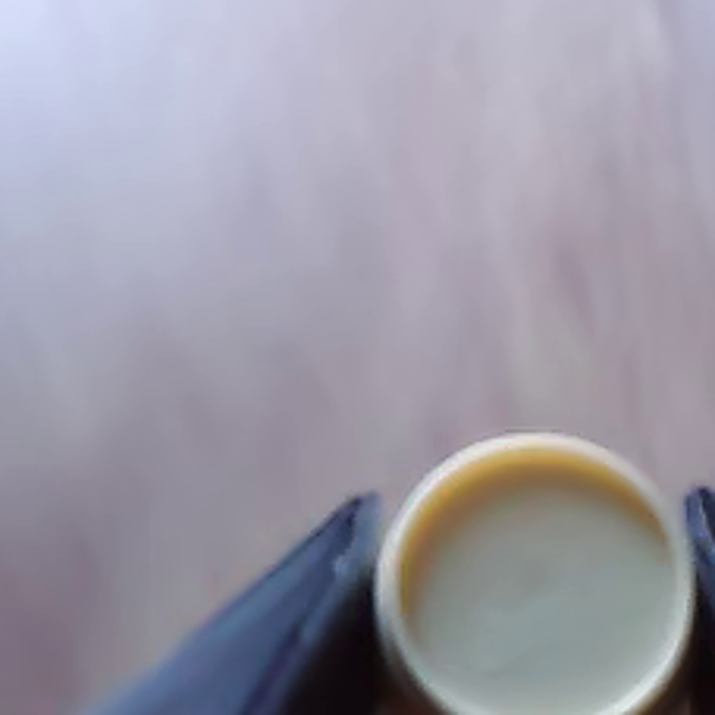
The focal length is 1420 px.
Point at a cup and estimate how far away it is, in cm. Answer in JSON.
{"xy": [537, 572], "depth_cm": 11.1}
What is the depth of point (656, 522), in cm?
11.3
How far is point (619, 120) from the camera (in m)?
0.332
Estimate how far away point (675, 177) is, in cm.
32.4
